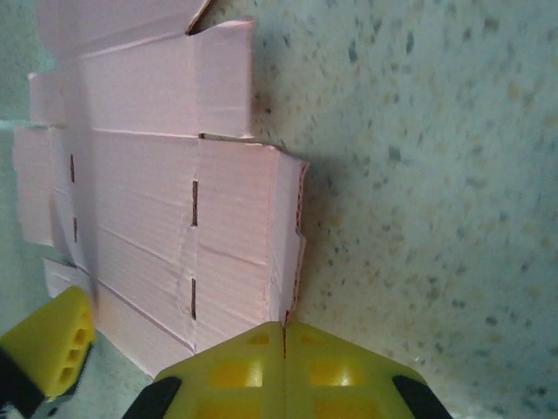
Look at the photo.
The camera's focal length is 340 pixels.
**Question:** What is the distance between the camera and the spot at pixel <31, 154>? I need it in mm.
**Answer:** 291 mm

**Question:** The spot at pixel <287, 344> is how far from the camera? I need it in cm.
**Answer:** 8 cm

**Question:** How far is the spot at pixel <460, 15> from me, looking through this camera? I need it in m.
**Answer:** 0.08 m

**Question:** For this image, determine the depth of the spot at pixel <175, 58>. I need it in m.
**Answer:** 0.15 m

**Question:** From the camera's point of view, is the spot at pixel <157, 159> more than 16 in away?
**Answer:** no

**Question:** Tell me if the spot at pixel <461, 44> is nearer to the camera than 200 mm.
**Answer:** yes

